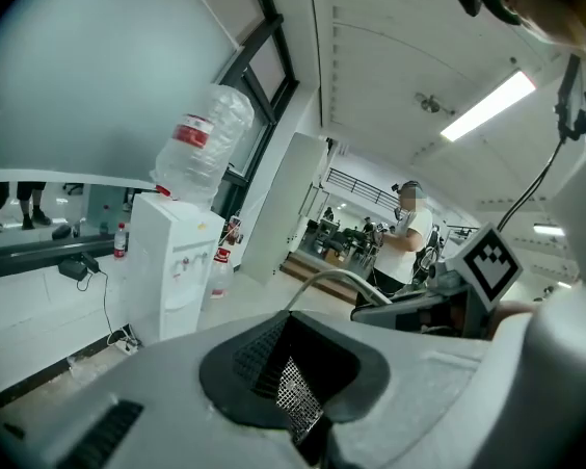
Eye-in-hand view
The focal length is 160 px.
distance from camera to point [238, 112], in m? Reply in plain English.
The z-distance from the camera to point [238, 112] is 0.474 m.

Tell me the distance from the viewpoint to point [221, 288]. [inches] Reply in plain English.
Measured from the camera, point [221, 288] is 43.6 in away.

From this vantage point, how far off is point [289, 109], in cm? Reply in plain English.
Point [289, 109] is at a depth of 169.6 cm.

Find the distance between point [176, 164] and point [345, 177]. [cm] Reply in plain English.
As the crow flies, point [176, 164] to point [345, 177] is 618.2 cm.

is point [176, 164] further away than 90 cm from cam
No.

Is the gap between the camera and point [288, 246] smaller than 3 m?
Yes.

